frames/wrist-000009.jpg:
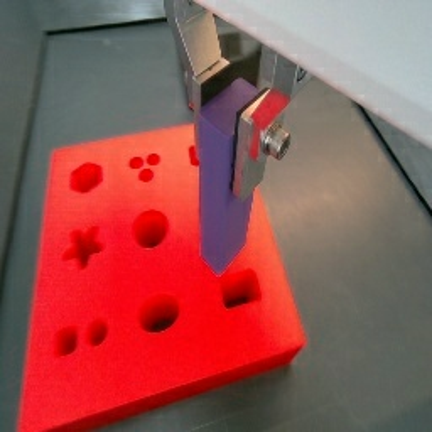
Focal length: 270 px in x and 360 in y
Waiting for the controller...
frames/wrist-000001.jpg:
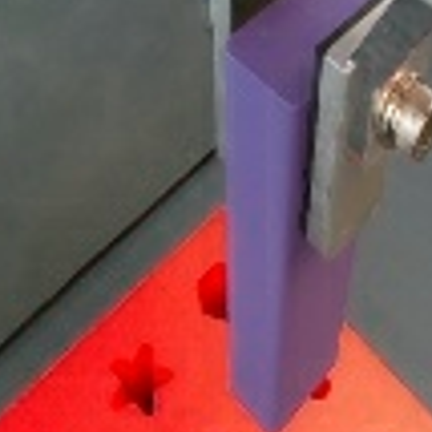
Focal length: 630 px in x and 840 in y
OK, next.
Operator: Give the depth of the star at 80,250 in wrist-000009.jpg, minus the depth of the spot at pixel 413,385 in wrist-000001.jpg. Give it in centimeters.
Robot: -15.9
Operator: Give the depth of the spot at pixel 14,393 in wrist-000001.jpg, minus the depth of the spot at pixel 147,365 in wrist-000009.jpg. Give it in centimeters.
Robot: 21.9
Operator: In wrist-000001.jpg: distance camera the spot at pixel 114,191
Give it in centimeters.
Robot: 48.9
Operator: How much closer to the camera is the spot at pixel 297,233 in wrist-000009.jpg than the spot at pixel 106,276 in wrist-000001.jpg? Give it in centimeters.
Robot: 14.3
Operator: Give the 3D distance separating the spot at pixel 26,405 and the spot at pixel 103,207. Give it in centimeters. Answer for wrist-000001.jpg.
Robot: 14.6
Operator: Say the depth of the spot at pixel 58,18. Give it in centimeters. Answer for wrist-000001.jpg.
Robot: 46.5
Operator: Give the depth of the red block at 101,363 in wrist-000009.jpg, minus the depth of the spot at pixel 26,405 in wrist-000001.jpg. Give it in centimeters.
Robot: -15.9
